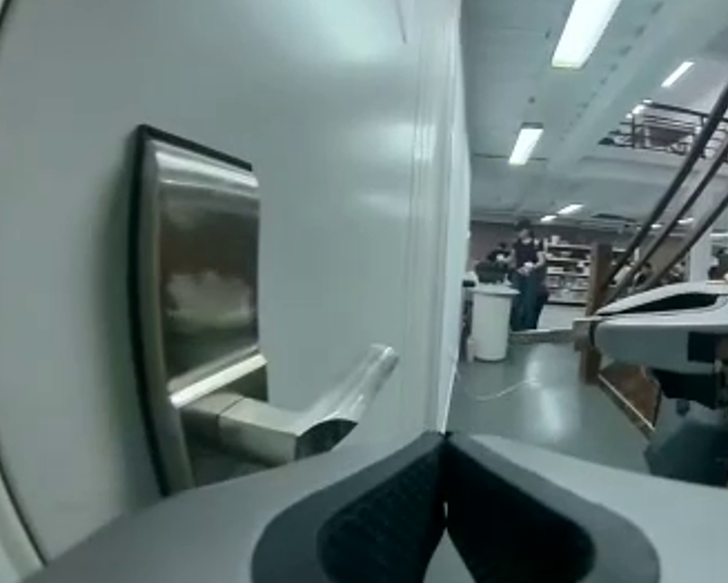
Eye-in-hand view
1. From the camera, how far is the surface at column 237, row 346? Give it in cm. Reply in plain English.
The distance from the camera to the surface at column 237, row 346 is 17.0 centimeters.
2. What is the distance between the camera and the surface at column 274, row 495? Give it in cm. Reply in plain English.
The estimated depth of the surface at column 274, row 495 from the camera is 7.4 centimeters.
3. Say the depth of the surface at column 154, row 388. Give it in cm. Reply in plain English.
The range from the camera to the surface at column 154, row 388 is 12.6 centimeters.
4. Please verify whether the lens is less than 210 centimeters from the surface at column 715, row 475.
yes
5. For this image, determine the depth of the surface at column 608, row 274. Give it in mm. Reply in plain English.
Looking through the camera, the surface at column 608, row 274 is about 2275 millimeters away.
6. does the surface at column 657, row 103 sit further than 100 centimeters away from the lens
yes
